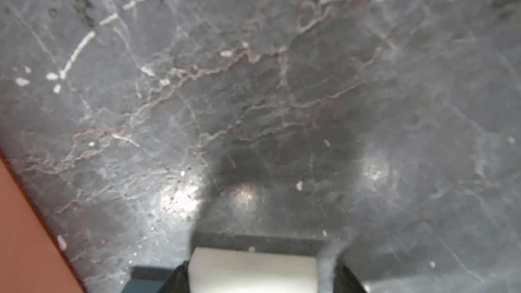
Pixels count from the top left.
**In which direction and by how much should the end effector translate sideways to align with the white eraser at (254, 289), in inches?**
0.2 inches left

